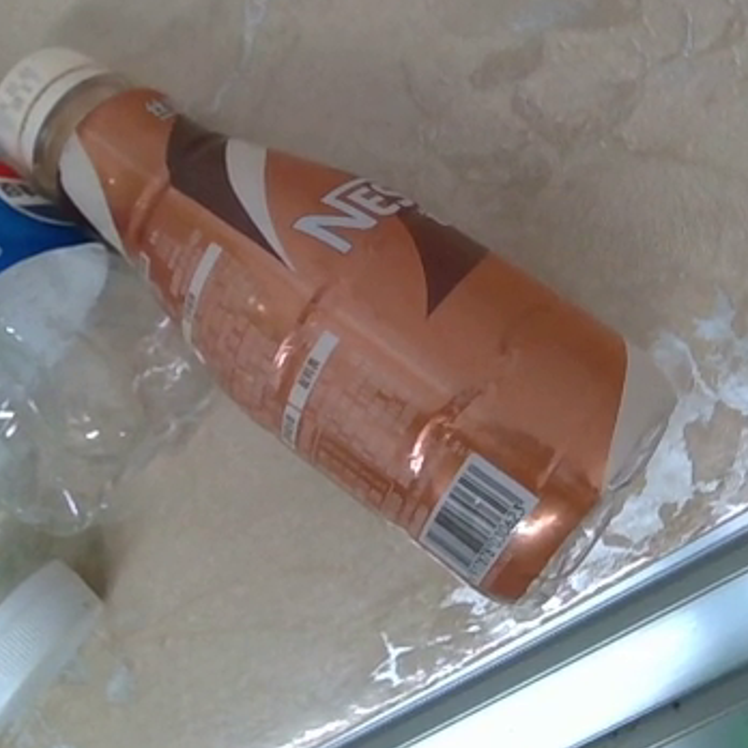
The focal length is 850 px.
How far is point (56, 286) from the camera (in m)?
0.190
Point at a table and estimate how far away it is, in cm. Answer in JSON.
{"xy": [699, 13], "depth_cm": 19.6}
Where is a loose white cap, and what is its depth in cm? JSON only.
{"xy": [9, 645], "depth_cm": 19.8}
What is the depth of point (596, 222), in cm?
20.3
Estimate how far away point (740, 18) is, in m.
0.194
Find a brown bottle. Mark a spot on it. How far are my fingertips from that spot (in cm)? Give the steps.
Where the fingertips would meet: pixel (353, 568), depth ≈ 9.4 cm
Brown bottle: pixel (353, 377), depth ≈ 15.5 cm
Forward = object depth - fingertip depth = 15.5 - 9.4 = 6.1 cm
Right of the fingertips ≈ 0.0 cm
Down from the fingertips ≈ -1.3 cm
Straight-line distance = sqrt(forward^2 + right^2 + down^2) = sqrt(6.1^2 + 0.0^2 + (-1.3)^2) = 6.2 cm
